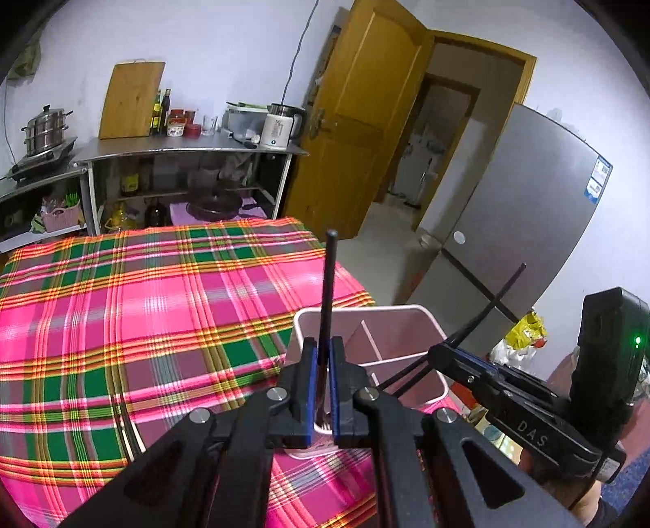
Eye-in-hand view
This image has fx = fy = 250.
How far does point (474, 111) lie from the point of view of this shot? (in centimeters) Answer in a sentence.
The distance from the camera to point (474, 111) is 201 centimeters.

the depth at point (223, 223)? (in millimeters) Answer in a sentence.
Looking through the camera, point (223, 223) is about 525 millimeters away.

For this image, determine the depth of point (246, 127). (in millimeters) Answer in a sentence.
Point (246, 127) lies at roughly 1193 millimeters from the camera.

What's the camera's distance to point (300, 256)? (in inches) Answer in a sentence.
The z-distance from the camera to point (300, 256) is 20 inches.

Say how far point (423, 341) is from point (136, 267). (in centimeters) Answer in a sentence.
The estimated distance from point (136, 267) to point (423, 341) is 44 centimeters.

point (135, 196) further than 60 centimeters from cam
yes

